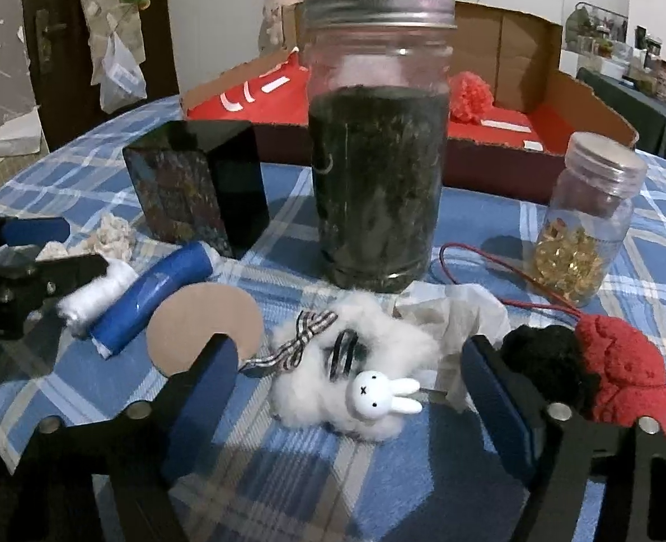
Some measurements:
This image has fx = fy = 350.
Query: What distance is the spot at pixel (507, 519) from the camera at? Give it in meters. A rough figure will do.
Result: Roughly 0.08 m.
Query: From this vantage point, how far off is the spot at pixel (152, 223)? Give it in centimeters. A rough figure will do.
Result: 19 cm, roughly.
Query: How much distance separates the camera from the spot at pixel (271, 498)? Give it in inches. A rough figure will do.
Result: Maybe 4 in.
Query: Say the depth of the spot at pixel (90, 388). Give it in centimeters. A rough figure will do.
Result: Looks like 12 cm.
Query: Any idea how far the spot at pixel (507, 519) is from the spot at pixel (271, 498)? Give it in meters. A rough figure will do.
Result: Around 0.08 m.
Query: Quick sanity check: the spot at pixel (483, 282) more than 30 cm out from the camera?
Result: No.
